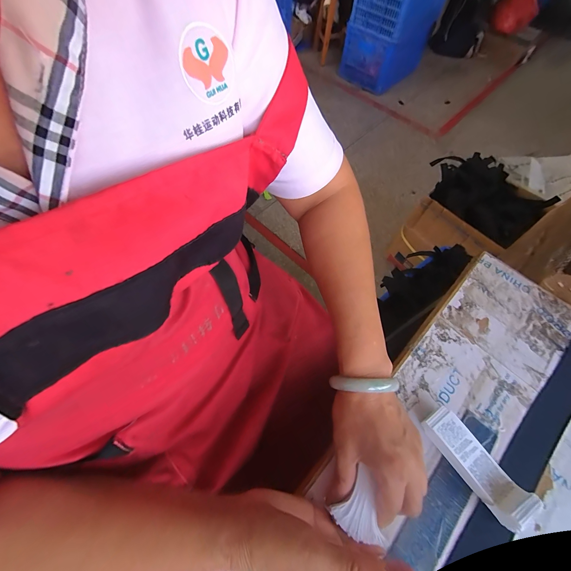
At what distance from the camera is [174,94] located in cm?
16.3

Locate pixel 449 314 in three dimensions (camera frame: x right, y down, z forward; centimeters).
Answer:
(23.3, 4.1, 37.5)

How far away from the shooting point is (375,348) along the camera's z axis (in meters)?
0.27

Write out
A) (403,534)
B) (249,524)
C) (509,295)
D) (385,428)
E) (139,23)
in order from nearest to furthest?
(139,23), (249,524), (385,428), (403,534), (509,295)

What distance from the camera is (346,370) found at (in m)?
0.27

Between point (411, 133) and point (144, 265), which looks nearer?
point (144, 265)

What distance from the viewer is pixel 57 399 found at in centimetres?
17.3

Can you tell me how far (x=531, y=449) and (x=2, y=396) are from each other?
48.5 centimetres

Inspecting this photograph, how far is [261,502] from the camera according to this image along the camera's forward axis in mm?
234

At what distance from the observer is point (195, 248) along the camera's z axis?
0.20 m

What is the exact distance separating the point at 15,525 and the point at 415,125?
89.31 inches

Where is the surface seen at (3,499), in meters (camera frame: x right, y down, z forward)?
(-0.221, 0.169, 0.208)

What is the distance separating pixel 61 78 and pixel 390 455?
0.32 meters

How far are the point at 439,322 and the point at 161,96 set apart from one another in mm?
394

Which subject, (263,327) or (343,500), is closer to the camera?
(343,500)

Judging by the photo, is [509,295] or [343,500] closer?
[343,500]

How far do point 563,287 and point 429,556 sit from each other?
385mm

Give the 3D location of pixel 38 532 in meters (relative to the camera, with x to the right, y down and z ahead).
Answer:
(-0.187, 0.187, 0.200)

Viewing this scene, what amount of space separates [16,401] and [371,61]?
2432 mm

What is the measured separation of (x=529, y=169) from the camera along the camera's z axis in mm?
1461

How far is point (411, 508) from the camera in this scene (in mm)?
237

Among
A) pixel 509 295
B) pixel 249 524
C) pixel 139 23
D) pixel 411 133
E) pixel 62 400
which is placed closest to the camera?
pixel 139 23

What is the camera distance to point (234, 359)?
321mm
